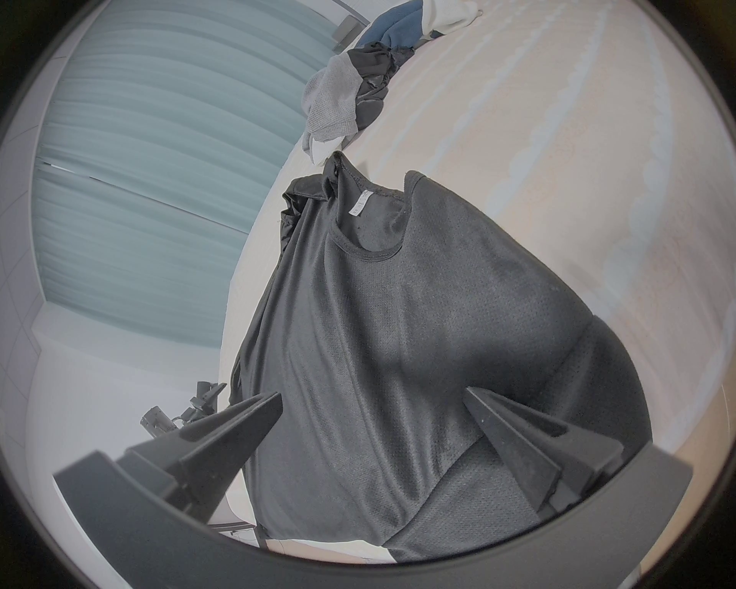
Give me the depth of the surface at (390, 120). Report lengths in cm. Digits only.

21.8

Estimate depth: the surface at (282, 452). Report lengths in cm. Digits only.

19.9

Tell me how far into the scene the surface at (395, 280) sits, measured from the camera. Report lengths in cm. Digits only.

14.0

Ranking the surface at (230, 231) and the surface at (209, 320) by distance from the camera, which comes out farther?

surface at (209, 320)

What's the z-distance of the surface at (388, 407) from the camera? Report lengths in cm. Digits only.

11.4

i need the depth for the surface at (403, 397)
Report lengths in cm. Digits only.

11.0

